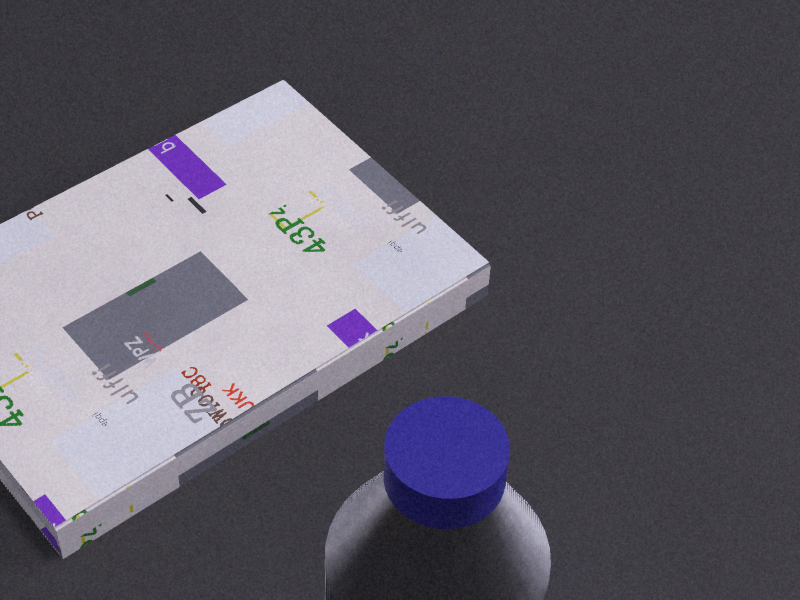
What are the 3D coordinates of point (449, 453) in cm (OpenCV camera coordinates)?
(1.2, 3.6, 39.3)

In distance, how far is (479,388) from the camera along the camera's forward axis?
607 millimetres

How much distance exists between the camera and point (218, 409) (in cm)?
57.5

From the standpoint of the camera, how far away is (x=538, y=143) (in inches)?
27.27

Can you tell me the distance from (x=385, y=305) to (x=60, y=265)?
4.82 inches

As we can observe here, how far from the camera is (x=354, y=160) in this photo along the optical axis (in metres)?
0.657

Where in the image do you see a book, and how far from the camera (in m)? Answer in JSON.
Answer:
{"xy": [204, 306], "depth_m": 0.605}

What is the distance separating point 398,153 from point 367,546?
0.301 meters

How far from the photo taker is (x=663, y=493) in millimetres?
579

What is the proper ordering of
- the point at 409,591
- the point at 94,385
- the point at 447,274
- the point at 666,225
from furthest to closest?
the point at 666,225
the point at 447,274
the point at 94,385
the point at 409,591

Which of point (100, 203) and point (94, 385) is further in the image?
point (100, 203)

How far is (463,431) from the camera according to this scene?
15.64 inches

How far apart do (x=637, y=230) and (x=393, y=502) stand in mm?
291

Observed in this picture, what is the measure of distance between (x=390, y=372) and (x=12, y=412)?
0.137 meters

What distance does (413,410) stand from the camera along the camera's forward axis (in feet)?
1.315

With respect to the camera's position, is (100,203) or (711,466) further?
(100,203)

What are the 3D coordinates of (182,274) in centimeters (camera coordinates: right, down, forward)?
(-8.1, -0.9, 61.5)

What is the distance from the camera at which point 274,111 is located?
674 millimetres
